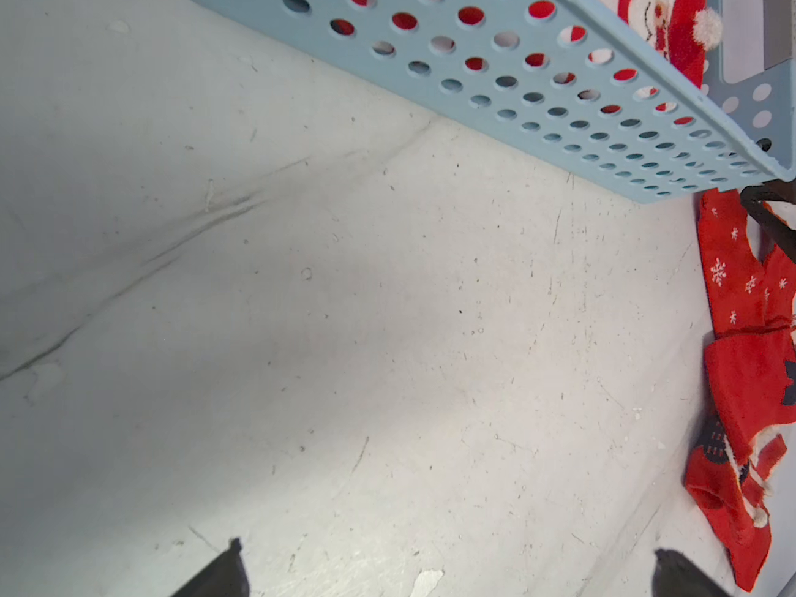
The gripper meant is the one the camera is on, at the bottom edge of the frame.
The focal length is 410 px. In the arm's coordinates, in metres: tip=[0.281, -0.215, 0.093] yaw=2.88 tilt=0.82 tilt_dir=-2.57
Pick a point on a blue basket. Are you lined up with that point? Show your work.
Blue basket: pixel (655, 138)
Where the gripper would land if lowered straight down: (341, 502)
Error right in the image ~ 0.118 m
Error up in the image ~ 0.144 m
Image right, in the arm's axes = (cos(yaw), sin(yaw)) = (cos(2.88), sin(2.88)) = (-0.966, 0.259)
Image up, in the arm's axes = (-sin(yaw), cos(yaw)) = (-0.259, -0.966)
Move = error right * image right + error up * image up = 0.118 * (-0.966, 0.259) + 0.144 * (-0.259, -0.966) = (-0.151, -0.109) m
New position = tip + move = (0.281, -0.215) + (-0.151, -0.109) = (0.130, -0.324) m
Distance to move = sqrt((-0.151)**2 + (-0.109)**2) = 0.186 m
Lined up (within 0.02 m)? 0.186 >= 0.02, so no
